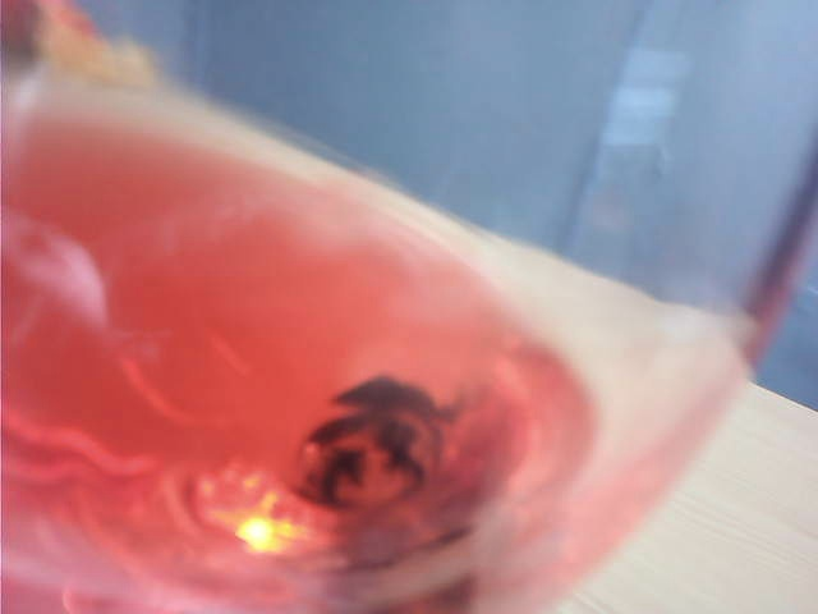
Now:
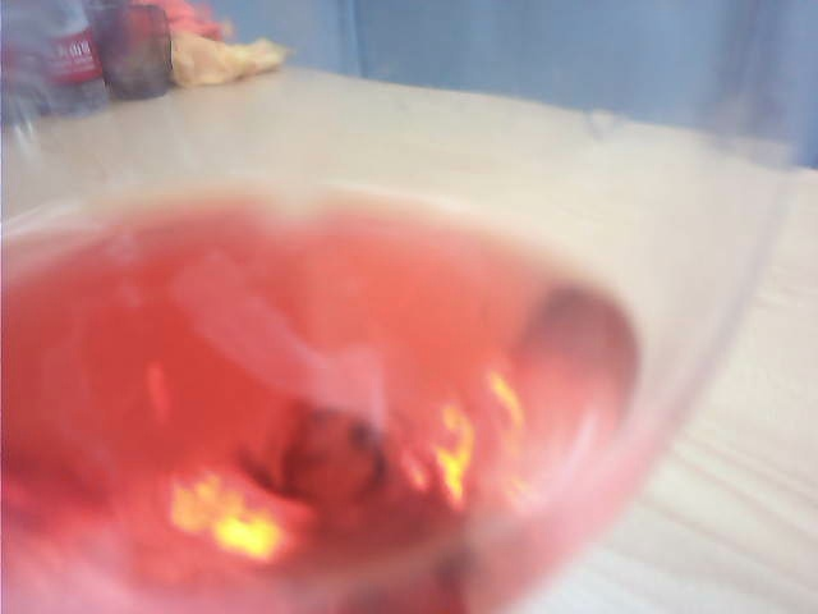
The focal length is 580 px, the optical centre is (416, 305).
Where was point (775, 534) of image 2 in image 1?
out of view
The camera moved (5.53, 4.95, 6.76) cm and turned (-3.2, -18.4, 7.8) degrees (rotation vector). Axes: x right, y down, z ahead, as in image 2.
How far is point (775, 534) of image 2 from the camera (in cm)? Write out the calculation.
Same point in image 1: out of view, so can't triangulate
Estimated depth ≈ 17.8 cm
